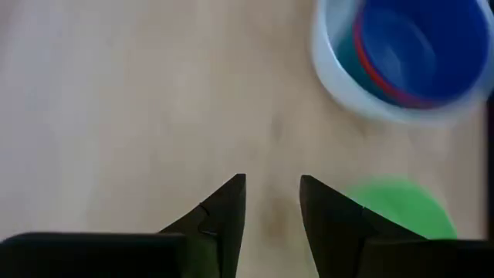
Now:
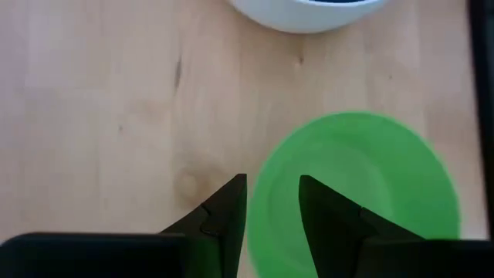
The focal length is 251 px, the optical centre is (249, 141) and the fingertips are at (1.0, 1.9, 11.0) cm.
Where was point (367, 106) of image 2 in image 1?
[406, 181]
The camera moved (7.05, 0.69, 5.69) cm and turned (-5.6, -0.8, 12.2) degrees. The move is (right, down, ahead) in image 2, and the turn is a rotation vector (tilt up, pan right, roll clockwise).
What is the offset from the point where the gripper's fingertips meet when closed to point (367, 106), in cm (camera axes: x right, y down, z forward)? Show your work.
In image 1: (406, 181)
Lens distortion: small
Without the rotation = (406, 181) rotated by (5.6, 0.8, -12.2) degrees = (413, 122)
Parallax in x = 413 − 367 = 46 px
Pixels from centre = 413 − 249 = 164 px
Depth = (focal length × move right − pixels from centre × move ahead) / parallax = (251 × 7.05 − 164 × 5.69) / 46 = (1769.55 − 933.16) / 46 = 836.39 / 46 = 18.2 cm
Right of the camera = (x − centre x) × depth / focal length = (367 − 249) × 18.2 / 251 = 8.6 cm
Down from the camera = (y − centre y) × depth / focal length = (106 − 141) × 18.2 / 251 = -2.5 cm
From the fingertips = (right, down, depth) − fingertips = (8.6, -2.5, 18.2) − (1.0, 1.9, 11.0) = (7.6, -4.4, 7.2) cm
Between the fingers? no
